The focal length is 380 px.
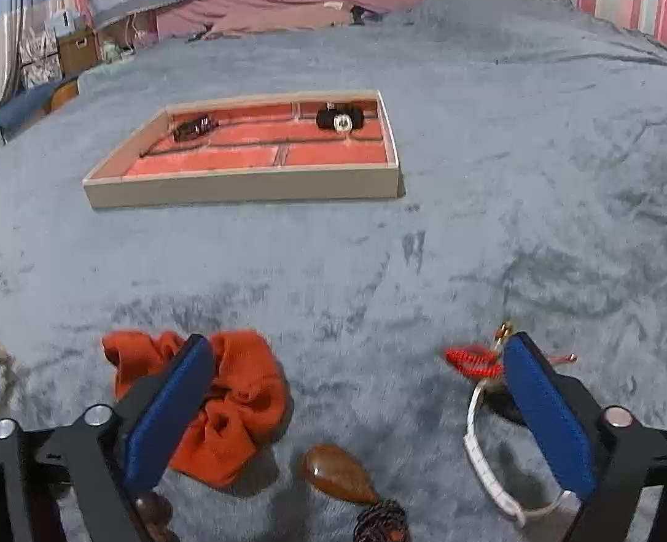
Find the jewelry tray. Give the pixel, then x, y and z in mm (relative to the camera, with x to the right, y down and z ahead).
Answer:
(245, 188), at (-81, -74, 335)

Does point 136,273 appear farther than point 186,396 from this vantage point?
Yes

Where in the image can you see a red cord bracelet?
(472, 360)

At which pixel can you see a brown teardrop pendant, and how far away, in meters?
(337, 474), 0.160 meters

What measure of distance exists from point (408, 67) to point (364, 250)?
24.96 inches

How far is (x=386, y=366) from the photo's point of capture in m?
0.209

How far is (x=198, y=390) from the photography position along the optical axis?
10.2 centimetres

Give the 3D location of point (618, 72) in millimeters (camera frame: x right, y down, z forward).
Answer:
(431, -292, 395)

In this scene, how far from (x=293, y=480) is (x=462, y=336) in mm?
127

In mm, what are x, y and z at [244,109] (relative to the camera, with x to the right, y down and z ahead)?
(-135, -235, 514)

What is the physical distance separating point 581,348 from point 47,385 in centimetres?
35.1

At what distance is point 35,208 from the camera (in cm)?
37.9

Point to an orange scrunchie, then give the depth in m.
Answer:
(233,409), 0.165 m

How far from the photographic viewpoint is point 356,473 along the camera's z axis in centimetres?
16.1

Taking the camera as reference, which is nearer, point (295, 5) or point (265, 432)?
point (265, 432)

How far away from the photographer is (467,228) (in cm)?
29.0

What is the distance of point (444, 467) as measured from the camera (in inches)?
6.55

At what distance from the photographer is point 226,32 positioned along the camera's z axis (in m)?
1.379

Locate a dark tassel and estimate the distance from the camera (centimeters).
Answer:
[380, 532], 13.7 centimeters

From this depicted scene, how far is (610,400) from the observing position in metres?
0.174

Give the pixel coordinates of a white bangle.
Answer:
(485, 472)

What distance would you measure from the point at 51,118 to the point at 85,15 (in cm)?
155.1
